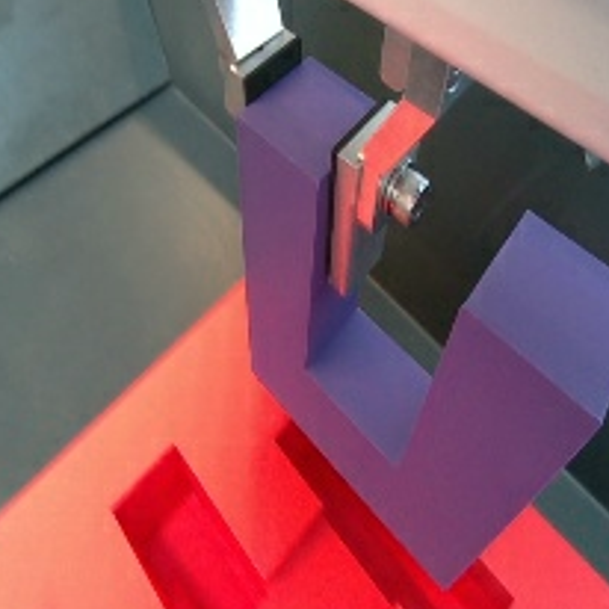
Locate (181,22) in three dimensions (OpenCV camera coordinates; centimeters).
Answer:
(-10.0, -17.2, 37.3)

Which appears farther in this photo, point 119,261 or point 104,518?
point 119,261

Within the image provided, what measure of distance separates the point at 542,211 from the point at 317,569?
0.17 metres

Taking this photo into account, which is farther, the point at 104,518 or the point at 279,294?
the point at 104,518

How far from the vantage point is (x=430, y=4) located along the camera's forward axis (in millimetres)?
72

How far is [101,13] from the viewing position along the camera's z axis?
0.39 meters

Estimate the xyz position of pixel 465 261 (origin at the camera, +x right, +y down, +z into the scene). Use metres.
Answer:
(0.093, -0.019, 0.271)

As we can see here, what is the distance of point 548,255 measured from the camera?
0.362 feet

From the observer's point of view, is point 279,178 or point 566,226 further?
point 566,226

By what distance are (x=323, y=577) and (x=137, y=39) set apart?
369mm

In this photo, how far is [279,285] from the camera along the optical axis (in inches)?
6.19

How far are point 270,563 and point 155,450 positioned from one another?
0.212ft

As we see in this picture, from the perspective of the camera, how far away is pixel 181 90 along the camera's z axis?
40.8 cm

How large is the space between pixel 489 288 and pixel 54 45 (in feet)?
1.29

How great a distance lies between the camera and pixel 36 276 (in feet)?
1.04

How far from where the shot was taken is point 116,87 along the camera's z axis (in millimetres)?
392

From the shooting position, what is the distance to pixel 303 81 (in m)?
0.14

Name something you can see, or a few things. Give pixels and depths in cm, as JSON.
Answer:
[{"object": "board", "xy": [93, 504], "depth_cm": 19.4}, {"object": "block", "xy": [403, 385], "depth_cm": 17.3}]
